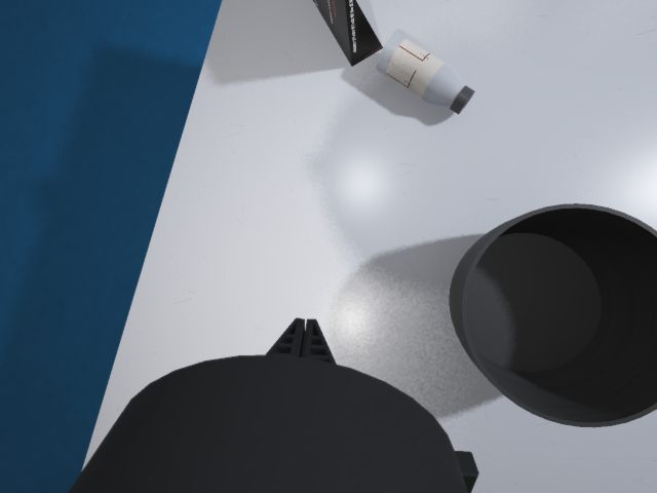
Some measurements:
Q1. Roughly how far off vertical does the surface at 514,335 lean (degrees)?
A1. Around 90°

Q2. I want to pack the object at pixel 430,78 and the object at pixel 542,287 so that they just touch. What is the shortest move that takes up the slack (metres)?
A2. Around 0.147 m

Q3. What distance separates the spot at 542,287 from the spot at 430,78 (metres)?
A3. Around 0.280 m

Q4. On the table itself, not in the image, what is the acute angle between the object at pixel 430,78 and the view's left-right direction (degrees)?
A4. Around 38°

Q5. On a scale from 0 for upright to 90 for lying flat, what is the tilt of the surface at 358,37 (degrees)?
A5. Around 0°

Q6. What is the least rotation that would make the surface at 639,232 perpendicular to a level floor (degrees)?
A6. Around 1°

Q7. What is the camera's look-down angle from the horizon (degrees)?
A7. Around 81°

